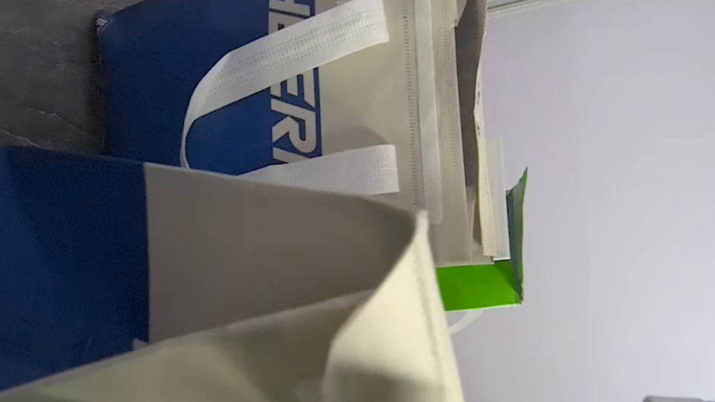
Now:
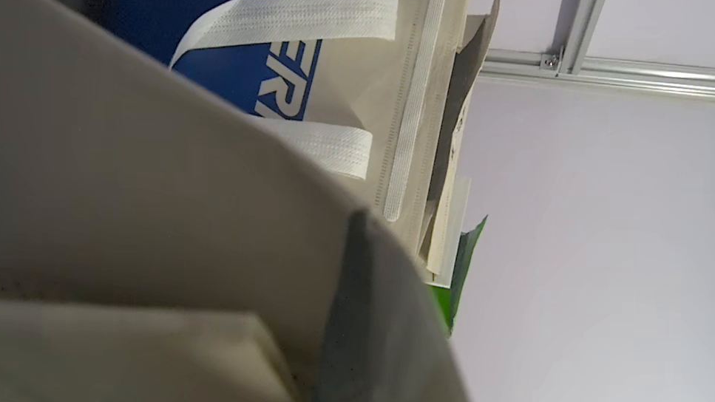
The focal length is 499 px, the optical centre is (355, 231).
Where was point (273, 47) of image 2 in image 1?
[273, 90]
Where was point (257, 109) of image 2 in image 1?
[276, 156]
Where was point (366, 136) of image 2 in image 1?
[389, 149]
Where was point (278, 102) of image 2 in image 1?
[293, 142]
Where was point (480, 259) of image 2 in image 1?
[529, 200]
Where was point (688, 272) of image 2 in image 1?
out of view
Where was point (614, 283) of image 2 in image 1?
[675, 182]
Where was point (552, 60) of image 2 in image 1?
out of view
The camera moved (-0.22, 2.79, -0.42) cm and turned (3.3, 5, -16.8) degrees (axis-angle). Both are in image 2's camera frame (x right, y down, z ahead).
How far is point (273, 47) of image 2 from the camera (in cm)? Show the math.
In image 1: (273, 90)
Lens distortion: small, but non-square pixels can throw off triangulation
Depth by eye ≈ 30.6 cm
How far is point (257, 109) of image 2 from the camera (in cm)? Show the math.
In image 1: (276, 156)
Lens distortion: small, but non-square pixels can throw off triangulation
Depth by eye ≈ 30.1 cm
